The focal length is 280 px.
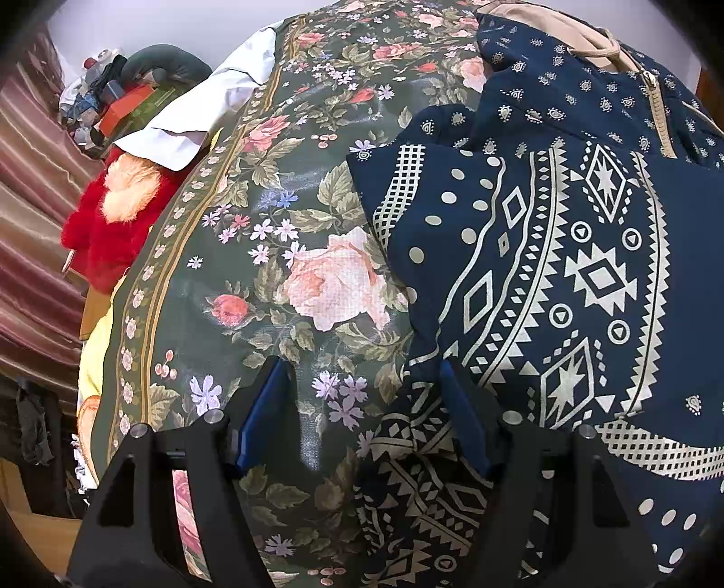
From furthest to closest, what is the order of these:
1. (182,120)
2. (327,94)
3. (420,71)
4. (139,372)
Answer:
1. (182,120)
2. (327,94)
3. (420,71)
4. (139,372)

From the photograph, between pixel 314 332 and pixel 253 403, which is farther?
pixel 314 332

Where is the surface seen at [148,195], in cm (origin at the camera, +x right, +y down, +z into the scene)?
(-28.2, -12.7, 27.1)

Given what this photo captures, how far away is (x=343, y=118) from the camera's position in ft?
0.62

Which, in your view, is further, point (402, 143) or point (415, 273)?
point (402, 143)

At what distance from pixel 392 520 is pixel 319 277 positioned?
124mm

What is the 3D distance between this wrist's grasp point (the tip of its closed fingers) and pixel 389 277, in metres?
0.05

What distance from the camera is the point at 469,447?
71 millimetres

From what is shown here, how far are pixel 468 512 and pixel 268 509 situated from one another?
0.287 feet

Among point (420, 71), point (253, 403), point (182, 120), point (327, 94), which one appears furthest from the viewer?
point (182, 120)

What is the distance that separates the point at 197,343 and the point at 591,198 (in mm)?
217

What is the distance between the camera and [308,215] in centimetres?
16.3

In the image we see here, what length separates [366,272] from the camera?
143 mm

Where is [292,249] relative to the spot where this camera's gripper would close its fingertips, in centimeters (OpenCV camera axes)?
(-3.9, -5.8, 2.0)

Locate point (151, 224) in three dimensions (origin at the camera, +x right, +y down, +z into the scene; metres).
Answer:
(-0.268, -0.085, 0.274)

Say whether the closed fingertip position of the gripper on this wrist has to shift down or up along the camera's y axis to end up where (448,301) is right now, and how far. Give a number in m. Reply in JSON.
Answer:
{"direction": "up", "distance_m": 0.030}

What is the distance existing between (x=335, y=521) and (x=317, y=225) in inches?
6.13

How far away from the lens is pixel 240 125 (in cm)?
24.9

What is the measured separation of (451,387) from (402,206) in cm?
9.0

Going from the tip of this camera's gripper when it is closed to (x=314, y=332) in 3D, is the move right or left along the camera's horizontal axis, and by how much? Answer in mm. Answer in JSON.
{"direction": "left", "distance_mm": 22}

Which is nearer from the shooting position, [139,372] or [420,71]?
[139,372]

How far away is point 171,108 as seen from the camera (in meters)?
0.31

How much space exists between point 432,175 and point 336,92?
0.15 m

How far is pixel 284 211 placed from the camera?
0.17 metres

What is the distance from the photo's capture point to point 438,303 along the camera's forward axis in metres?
0.12

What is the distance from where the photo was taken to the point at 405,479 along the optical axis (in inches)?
3.82

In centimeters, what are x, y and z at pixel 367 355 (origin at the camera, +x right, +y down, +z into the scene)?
(0.2, 2.9, 12.3)
